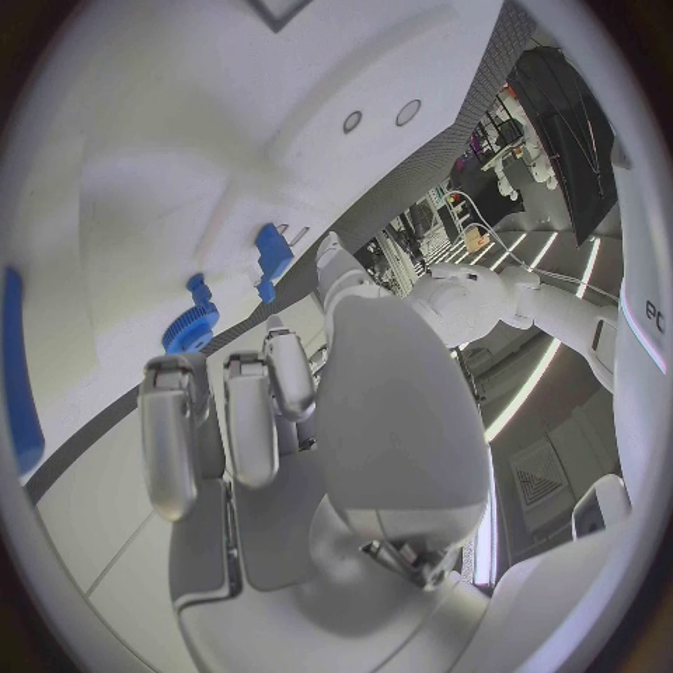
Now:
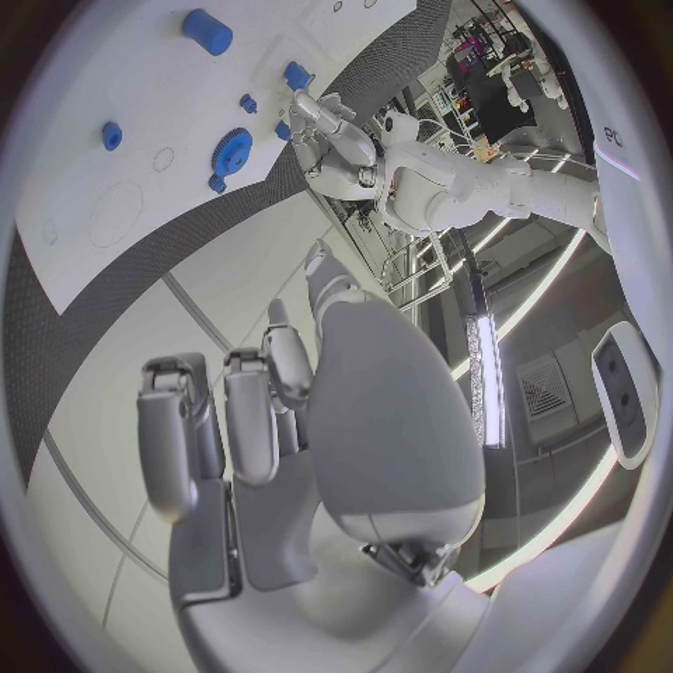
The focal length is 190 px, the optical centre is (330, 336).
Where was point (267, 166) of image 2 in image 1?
[249, 309]
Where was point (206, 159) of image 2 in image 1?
[157, 344]
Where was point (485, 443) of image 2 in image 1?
[476, 581]
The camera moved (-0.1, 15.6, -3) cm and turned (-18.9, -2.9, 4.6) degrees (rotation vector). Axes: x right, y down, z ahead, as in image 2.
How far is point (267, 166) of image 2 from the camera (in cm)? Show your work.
In image 1: (249, 309)
Lens distortion: too large to triangulate
Depth ≈ 32.4 cm
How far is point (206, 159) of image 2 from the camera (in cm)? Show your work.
In image 1: (157, 344)
Lens distortion: too large to triangulate
Depth ≈ 17.3 cm
